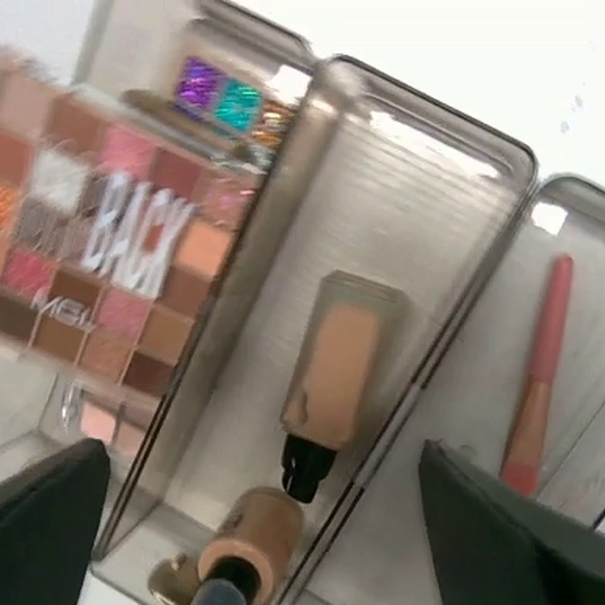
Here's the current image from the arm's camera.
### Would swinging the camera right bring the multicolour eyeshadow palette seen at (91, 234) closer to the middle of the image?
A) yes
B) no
B) no

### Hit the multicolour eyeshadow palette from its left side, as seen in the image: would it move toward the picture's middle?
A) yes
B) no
A) yes

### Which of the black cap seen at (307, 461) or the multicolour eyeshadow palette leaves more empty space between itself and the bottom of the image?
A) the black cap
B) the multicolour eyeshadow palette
B) the multicolour eyeshadow palette

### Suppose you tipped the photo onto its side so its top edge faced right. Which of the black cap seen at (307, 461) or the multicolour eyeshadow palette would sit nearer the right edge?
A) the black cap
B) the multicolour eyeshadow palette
B) the multicolour eyeshadow palette

